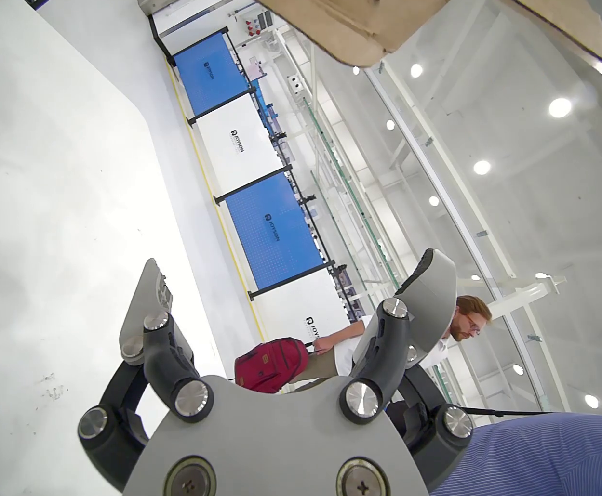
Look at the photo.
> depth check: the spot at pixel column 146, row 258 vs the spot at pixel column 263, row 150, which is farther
The spot at pixel column 263, row 150.
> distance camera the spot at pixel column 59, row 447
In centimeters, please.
Around 16.9 cm.
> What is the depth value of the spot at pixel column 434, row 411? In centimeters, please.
Around 7.4 cm.
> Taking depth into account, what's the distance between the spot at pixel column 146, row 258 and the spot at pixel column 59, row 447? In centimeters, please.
Around 25.8 cm.
